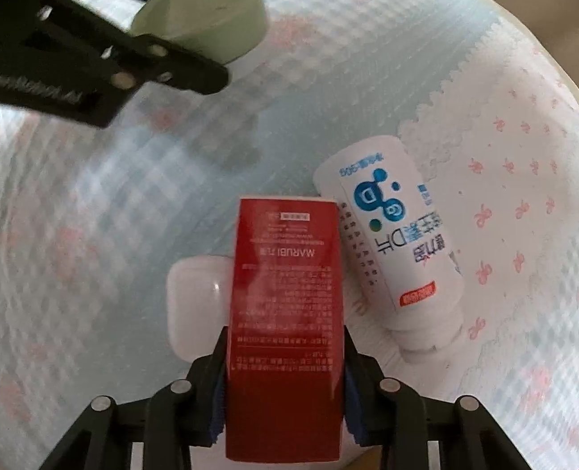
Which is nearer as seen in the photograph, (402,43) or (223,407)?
(223,407)

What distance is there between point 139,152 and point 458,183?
0.642ft

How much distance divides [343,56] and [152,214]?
0.526 ft

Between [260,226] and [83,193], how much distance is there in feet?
0.43

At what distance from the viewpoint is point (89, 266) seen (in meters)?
0.13

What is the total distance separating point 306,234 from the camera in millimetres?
101

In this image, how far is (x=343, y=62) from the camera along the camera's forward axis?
6.16 inches

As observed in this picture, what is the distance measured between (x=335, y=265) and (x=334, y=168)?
0.04m

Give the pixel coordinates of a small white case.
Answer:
(197, 308)

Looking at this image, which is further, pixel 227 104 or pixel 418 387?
pixel 227 104

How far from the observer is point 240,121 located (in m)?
0.15

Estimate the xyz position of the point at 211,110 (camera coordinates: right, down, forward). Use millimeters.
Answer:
(-46, -77, 150)

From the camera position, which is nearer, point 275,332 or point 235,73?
point 275,332

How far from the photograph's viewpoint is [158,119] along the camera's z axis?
0.15 m

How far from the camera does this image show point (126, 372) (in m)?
0.13

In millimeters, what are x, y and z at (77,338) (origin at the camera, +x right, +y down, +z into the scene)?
(-137, 63, 127)

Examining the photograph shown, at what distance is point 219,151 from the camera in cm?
14.6

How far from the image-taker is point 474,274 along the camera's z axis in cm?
13.6
